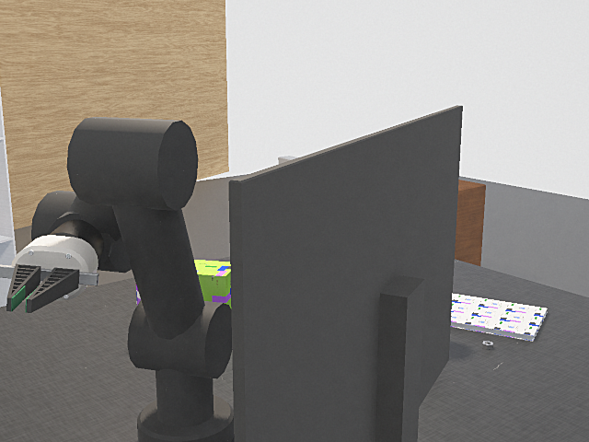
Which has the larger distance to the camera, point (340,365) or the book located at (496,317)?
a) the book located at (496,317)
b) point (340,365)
a) the book located at (496,317)
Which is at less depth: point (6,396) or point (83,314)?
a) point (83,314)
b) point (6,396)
b) point (6,396)
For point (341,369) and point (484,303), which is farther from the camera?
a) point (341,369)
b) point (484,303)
b) point (484,303)
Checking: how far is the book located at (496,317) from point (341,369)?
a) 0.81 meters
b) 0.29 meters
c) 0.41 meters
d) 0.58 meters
a) 0.81 meters
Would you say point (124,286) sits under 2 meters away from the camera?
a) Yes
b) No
a) Yes
